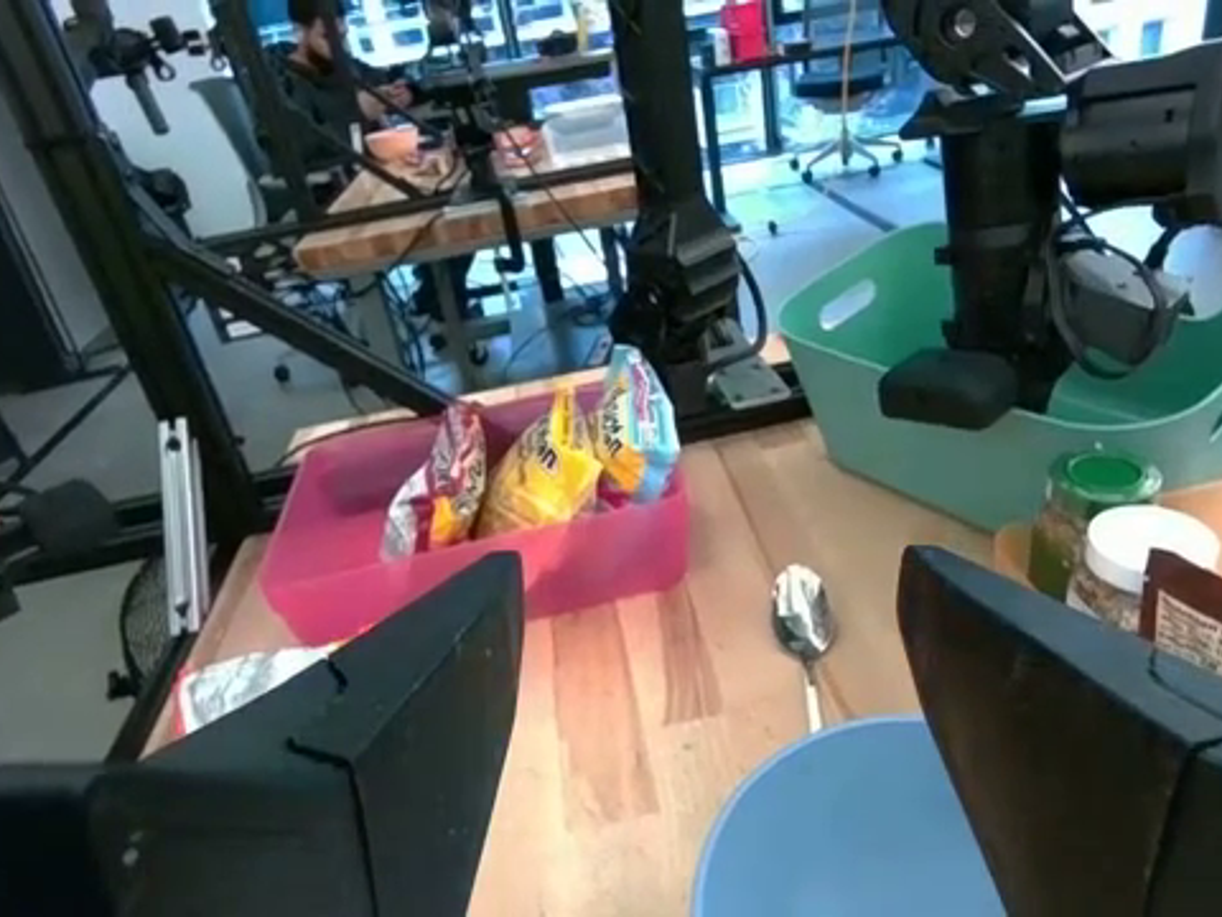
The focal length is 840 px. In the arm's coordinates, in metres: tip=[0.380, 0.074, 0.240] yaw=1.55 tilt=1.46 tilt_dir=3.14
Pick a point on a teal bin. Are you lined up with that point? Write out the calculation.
Teal bin: at (1172, 429)
Going straight down, the gripper lands: below the image
Gap right in the image ≈ 0.210 m
Gap up in the image ≈ 0.263 m
Image right, in the arm's axes = (cos(yaw), sin(yaw)) = (cos(1.55), sin(1.55)) = (0.021, 1.000)
Image up, in the arm's axes = (-sin(yaw), cos(yaw)) = (-1.000, 0.021)
Move = gap right × image right + gap up × image up = 0.210 × (0.021, 1.000) + 0.263 × (-1.000, 0.021) = (-0.259, 0.216) m
New position = tip + move = (0.380, 0.074) + (-0.259, 0.216) = (0.121, 0.290) m
Distance to move = √((-0.259)² + 0.216²) = 0.337 m
Lined up (within 0.02 m)? 0.337 ≥ 0.02, so no
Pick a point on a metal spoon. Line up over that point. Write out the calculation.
Metal spoon: at (803, 625)
Going straight down, the gripper lands: below the image
Gap right in the image ≈ 0.024 m
Gap up in the image ≈ 0.265 m
Image right, in the arm's axes = (cos(yaw), sin(yaw)) = (cos(1.55), sin(1.55)) = (0.021, 1.000)
Image up, in the arm's axes = (-sin(yaw), cos(yaw)) = (-1.000, 0.021)
Move = gap right × image right + gap up × image up = 0.024 × (0.021, 1.000) + 0.265 × (-1.000, 0.021) = (-0.264, 0.030) m
New position = tip + move = (0.380, 0.074) + (-0.264, 0.030) = (0.116, 0.104) m
Distance to move = √((-0.264)² + 0.030²) = 0.266 m
Lined up before moving (within 0.02 m)? 0.266 ≥ 0.02, so no
